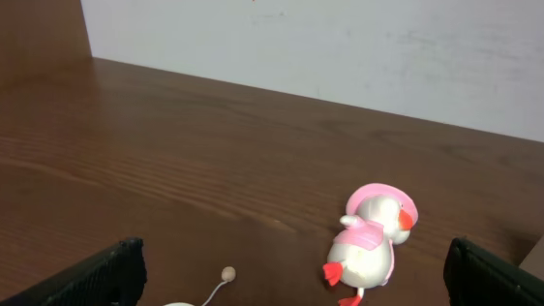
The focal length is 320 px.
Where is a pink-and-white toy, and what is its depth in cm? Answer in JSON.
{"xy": [379, 220], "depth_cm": 28.7}
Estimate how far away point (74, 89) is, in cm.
53.7
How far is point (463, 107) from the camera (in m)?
0.58
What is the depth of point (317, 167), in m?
0.42
